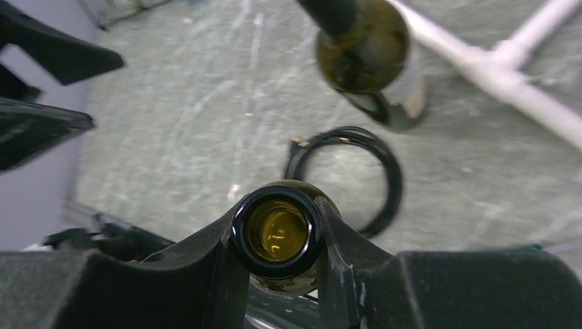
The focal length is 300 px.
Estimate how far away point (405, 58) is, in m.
0.214
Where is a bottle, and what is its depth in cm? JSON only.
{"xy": [366, 55], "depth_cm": 20.4}
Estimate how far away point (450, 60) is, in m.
0.347
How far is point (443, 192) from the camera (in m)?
0.358
